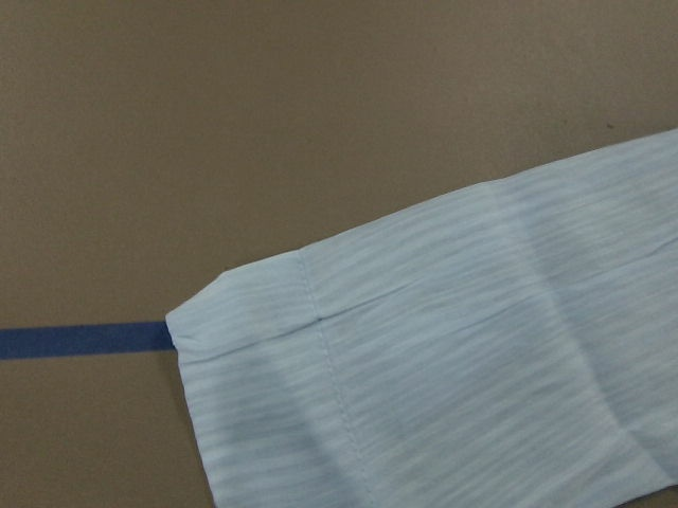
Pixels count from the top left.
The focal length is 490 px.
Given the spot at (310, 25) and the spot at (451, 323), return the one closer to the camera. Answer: the spot at (451, 323)
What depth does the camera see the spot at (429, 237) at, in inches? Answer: 7.3 in
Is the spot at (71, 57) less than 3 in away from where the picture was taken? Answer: nope
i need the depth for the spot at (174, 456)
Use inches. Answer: 6.1 in
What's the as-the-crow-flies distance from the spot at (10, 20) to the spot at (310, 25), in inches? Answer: 4.7 in
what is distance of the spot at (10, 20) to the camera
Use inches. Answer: 7.6 in
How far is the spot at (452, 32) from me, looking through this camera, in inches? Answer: 8.6 in
